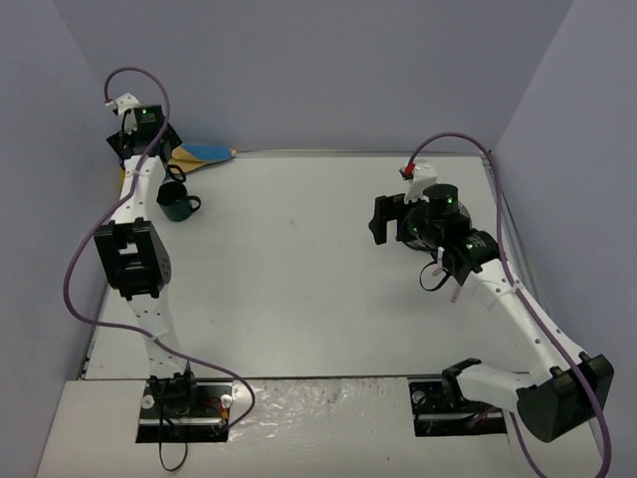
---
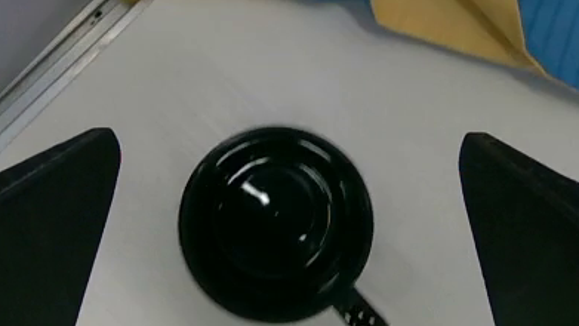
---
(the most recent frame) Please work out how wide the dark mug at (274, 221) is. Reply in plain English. The dark mug at (274, 221): about 8.9 cm.
